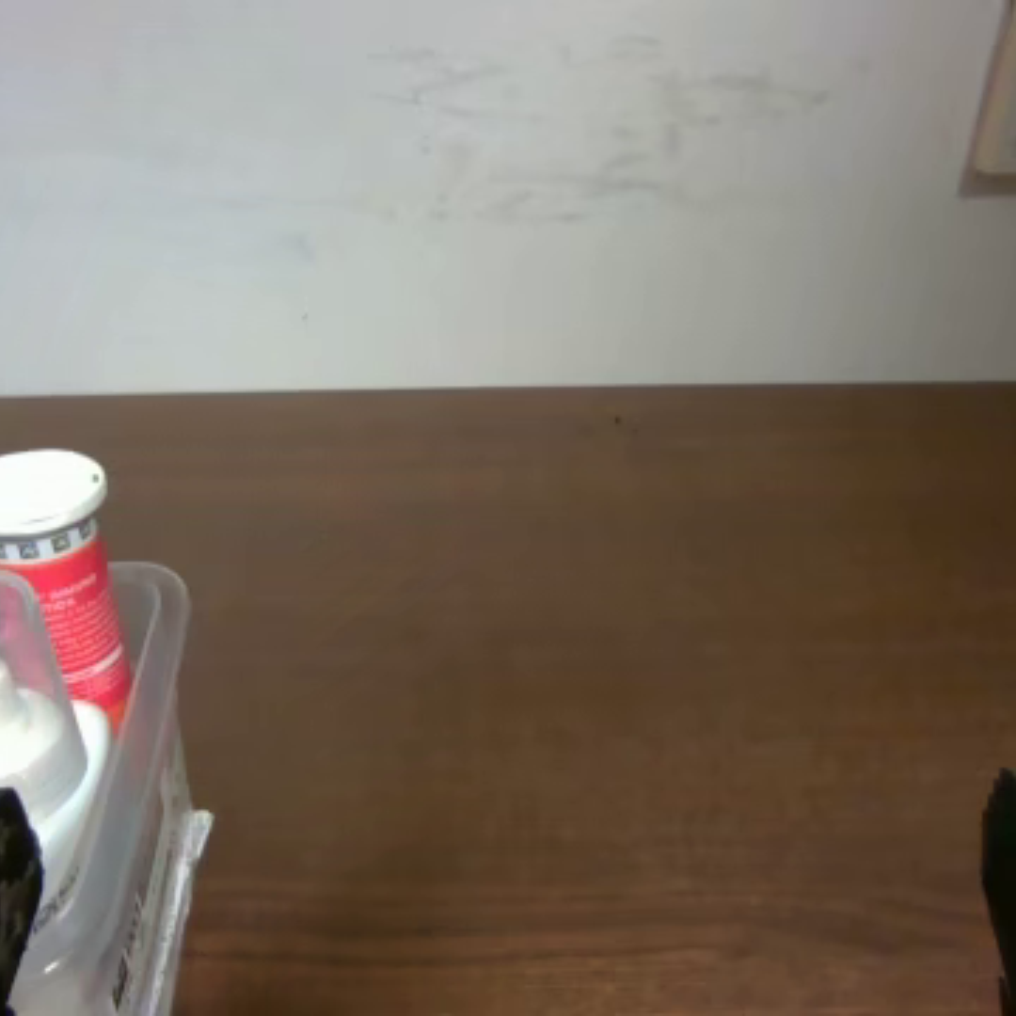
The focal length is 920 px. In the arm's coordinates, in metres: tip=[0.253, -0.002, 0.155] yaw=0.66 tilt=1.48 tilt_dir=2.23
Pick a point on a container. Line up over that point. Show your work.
Container: pixel (100, 963)
Where the gripper would land: below the picture
Gap right in the picture ~ -0.074 m
Gap up in the picture ~ 0.045 m
Picture right, in the arm's axes = (cos(yaw), sin(yaw)) = (cos(0.66), sin(0.66)) = (0.790, 0.613)
Picture up, in the arm's axes = (-sin(yaw), cos(yaw)) = (-0.613, 0.790)
Move = gap right * picture right + gap up * picture up = -0.074 * (0.790, 0.613) + 0.045 * (-0.613, 0.790) = (-0.086, -0.010) m
Goal = tip + move = (0.253, -0.002) + (-0.086, -0.010) = (0.167, -0.012) m
Distance to move = sqrt((-0.086)**2 + (-0.010)**2) = 0.087 m
Lined up before moving (within 0.02 m)? 0.087 >= 0.02, so no
